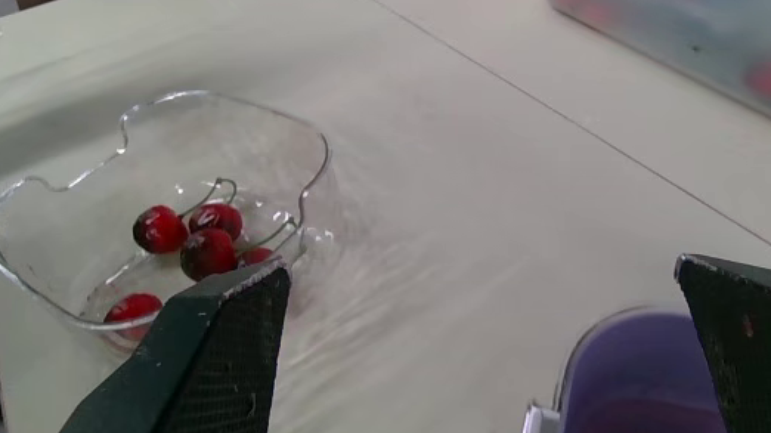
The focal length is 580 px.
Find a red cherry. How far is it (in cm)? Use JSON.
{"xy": [160, 231], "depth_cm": 34.8}
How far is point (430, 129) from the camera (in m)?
0.43
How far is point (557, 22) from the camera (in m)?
0.53
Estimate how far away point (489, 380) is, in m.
0.28
